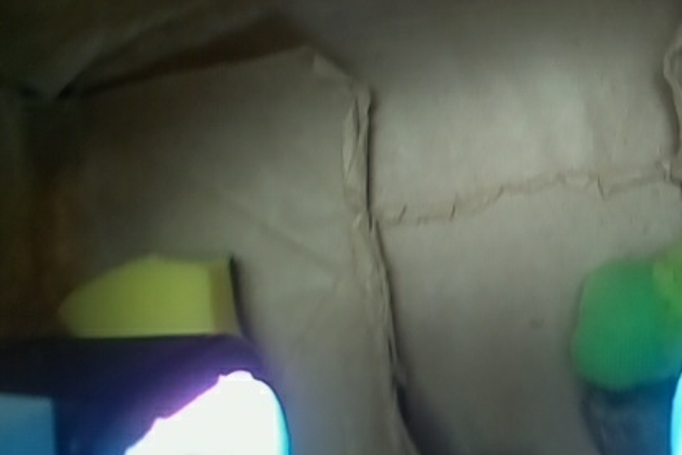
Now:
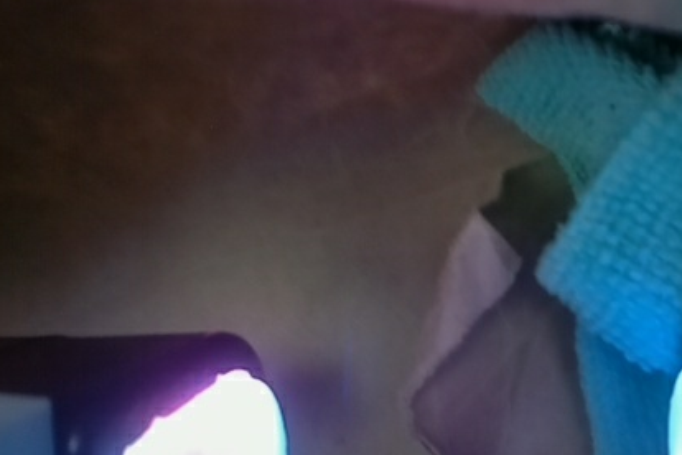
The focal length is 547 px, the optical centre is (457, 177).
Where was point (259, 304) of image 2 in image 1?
[575, 16]
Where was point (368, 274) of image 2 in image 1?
[633, 8]
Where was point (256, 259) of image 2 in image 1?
out of view
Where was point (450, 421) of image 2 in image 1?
[676, 84]
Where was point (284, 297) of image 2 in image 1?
[588, 14]
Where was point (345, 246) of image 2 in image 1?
out of view
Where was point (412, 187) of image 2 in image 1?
out of view
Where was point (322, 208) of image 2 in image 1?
out of view
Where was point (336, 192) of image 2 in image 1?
out of view
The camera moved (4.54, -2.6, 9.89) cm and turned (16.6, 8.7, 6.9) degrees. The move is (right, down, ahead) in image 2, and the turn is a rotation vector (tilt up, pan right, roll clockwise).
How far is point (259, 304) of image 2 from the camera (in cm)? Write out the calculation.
Match in image 1: (575, 16)
Lens distortion: small
Corrected for the turn = (575, 16) rotated by (-16.6, -8.7, -6.9) degrees = (477, 173)
Parallax in x = 477 - 259 = 218 px
Pixels from centre = 477 - 457 = 20 px
Depth = (focal length * move right - pixels from centre * move ahead) / parallax = (547 * 4.54 - 20 * 9.89) / 218 = (2483.38 - 197.8) / 218 = 2285.58 / 218 = 10.5 cm
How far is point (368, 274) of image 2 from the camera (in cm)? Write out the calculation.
Match in image 1: (633, 8)
Lens distortion: small
Corrected for the turn = (633, 8) rotated by (-16.6, -8.7, -6.9) degrees = (528, 161)
Parallax in x = 528 - 368 = 160 px
Pixels from centre = 528 - 457 = 71 px
Depth = (focal length * move right - pixels from centre * move ahead) / parallax = (547 * 4.54 - 71 * 9.89) / 160 = (2483.38 - 702.19) / 160 = 1781.19 / 160 = 11.1 cm
